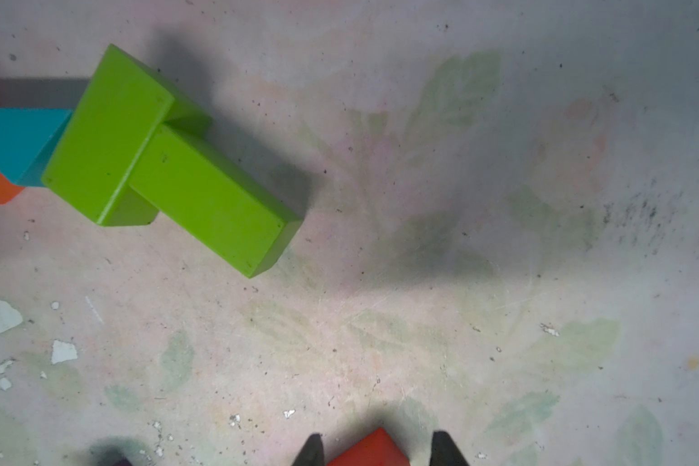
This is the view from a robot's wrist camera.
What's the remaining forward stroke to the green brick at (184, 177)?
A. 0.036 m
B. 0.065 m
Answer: B
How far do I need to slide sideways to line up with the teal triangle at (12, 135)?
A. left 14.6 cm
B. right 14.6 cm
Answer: A
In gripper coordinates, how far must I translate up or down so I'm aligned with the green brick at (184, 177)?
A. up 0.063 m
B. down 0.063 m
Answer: A
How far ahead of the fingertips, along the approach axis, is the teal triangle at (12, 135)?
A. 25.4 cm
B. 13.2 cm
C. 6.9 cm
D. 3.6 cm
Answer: C
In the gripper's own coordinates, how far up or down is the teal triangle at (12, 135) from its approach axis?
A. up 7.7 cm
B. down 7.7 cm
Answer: A
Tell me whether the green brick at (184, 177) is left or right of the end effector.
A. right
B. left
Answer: B
